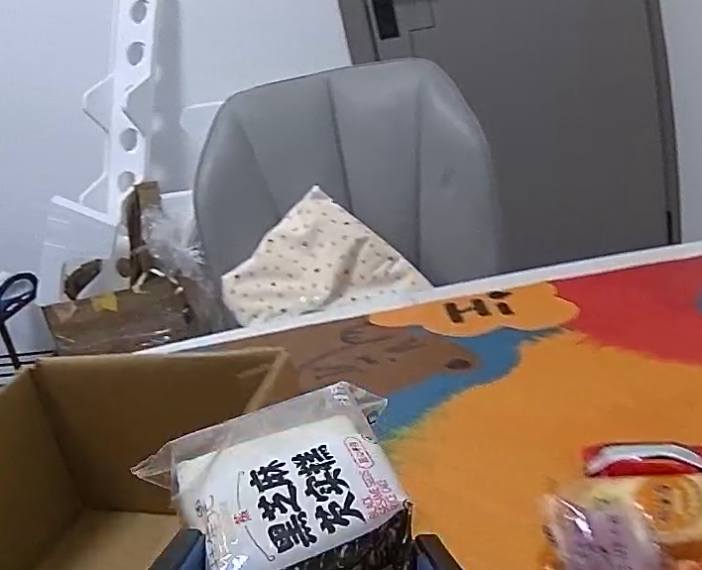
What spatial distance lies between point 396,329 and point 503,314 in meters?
0.083

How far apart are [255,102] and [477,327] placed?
76.0 cm

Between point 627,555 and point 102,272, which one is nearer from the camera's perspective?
point 627,555

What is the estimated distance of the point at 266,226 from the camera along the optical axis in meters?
1.155

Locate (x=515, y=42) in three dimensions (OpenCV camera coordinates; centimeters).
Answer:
(44.4, -66.2, 189.9)

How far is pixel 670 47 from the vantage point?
183.2 centimetres

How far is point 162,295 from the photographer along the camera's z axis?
1783mm

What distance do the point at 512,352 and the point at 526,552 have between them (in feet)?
0.650

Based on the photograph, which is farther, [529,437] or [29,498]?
[529,437]

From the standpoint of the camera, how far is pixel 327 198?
1.147 m

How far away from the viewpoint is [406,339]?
54.5cm

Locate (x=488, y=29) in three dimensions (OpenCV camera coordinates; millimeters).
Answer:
(369, -690, 1886)

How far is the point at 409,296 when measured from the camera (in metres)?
0.625

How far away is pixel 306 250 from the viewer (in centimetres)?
111.8

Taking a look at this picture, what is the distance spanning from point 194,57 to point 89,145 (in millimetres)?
388

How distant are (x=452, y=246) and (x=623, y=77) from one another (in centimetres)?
114.2

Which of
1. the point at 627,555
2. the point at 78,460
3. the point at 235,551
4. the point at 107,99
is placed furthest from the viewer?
the point at 107,99

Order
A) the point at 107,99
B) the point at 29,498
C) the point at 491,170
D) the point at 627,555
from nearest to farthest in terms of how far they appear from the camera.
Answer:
1. the point at 627,555
2. the point at 29,498
3. the point at 491,170
4. the point at 107,99

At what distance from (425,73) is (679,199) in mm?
1216

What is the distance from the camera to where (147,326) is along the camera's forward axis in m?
1.803

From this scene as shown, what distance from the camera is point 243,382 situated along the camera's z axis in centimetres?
33.5

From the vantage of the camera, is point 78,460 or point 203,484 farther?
point 78,460

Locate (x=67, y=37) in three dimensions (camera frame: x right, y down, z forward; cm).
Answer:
(-76.8, -70.5, 187.1)
